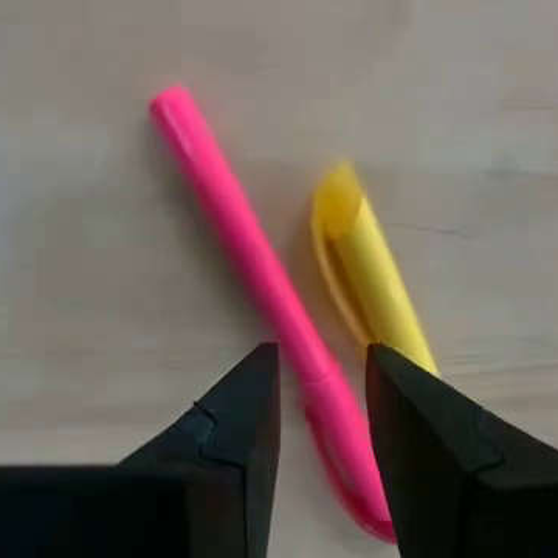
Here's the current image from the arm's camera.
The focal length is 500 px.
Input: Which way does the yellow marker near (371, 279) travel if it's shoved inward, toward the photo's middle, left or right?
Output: Left.
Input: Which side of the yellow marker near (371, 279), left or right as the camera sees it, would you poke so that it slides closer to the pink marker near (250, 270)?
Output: Right.
